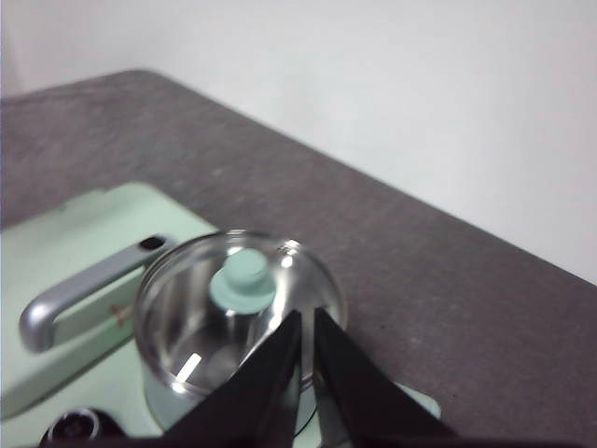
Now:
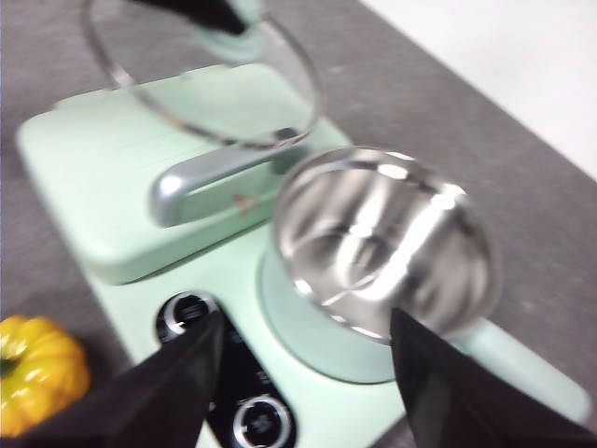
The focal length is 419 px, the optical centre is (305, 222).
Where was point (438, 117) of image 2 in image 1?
[314, 193]
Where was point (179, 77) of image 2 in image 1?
[58, 210]
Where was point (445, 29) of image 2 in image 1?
[306, 121]
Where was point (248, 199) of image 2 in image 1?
[124, 308]
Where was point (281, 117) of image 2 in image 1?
[154, 226]
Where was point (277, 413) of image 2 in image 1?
out of view
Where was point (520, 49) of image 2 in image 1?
[366, 127]
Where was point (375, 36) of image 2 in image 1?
[250, 137]
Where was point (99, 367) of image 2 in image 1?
out of view
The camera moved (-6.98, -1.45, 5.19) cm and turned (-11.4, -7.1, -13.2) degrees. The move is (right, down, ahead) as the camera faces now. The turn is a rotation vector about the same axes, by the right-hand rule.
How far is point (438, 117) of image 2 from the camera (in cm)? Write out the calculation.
Match in image 1: (314, 193)
Lens distortion: small
Corrected for the turn = (314, 193) rotated by (11.4, 7.1, 13.2) degrees = (384, 116)
Disparity in x = 384 − 438 = -54 px
Pixels from centre = 384 − 305 = 79 px
Depth = (focal length × move right − pixels from centre × move ahead) ÷ disparity = (419 × (-6.98) − 79 × 5.19) ÷ (-54) = (-2924.62 − 410.01) ÷ (-54) = -3334.63 ÷ (-54) = 61.8 cm
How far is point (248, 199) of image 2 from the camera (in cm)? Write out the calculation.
Match in image 1: (124, 308)
Lens distortion: small
Corrected for the turn = (124, 308) rotated by (11.4, 7.1, 13.2) degrees = (180, 187)
Disparity in x = 180 − 248 = -68 px
Pixels from centre = 180 − 305 = -125 px
Depth = (focal length × move right − pixels from centre × move ahead) ÷ disparity = (419 × (-6.98) − (-125) × 5.19) ÷ (-68) = (-2924.62 − (-648.75)) ÷ (-68) = -2275.87 ÷ (-68) = 33.5 cm
